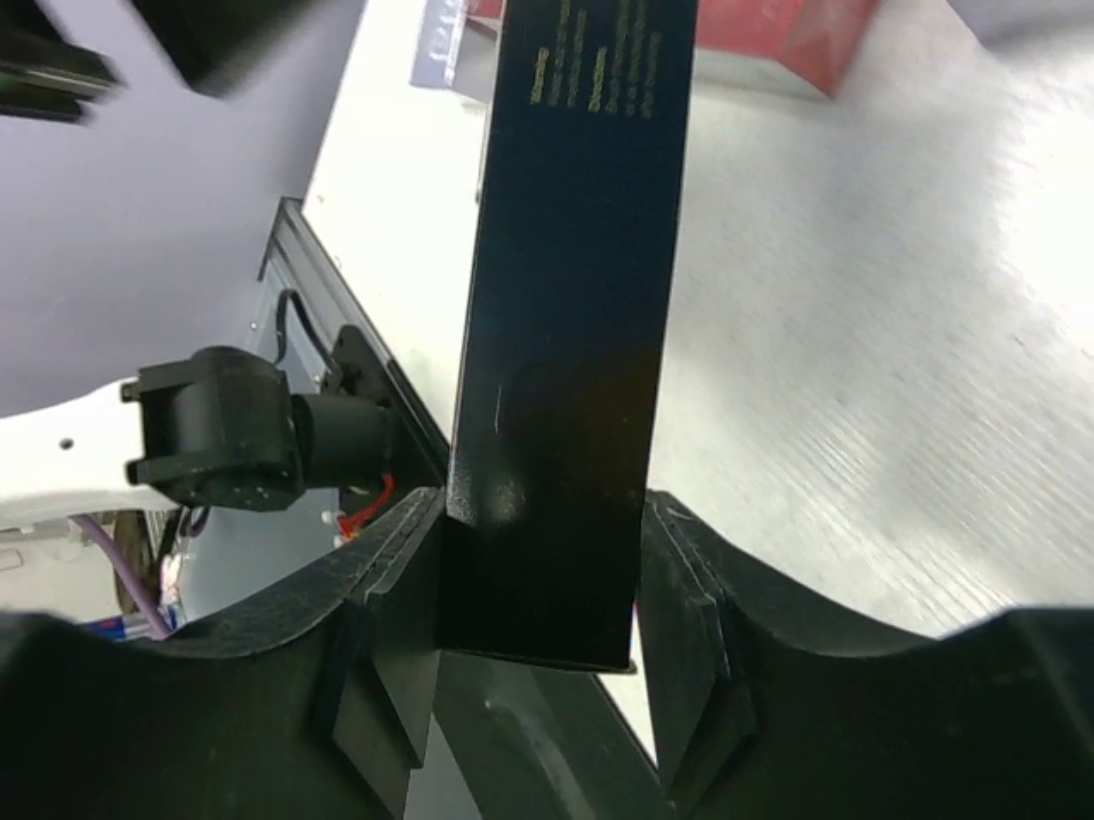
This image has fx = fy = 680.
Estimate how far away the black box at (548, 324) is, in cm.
13.3
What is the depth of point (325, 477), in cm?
41.9
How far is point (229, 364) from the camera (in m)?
0.370
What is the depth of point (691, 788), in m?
0.093
